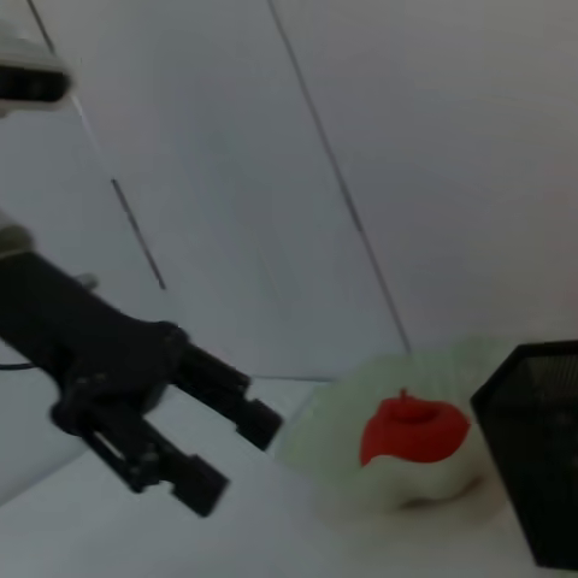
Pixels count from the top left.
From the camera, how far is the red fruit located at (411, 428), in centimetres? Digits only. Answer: 50.1
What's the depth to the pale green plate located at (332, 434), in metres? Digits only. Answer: 0.592
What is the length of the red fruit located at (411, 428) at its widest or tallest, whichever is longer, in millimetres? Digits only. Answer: 74
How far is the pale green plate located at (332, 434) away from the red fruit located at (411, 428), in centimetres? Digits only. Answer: 10.2
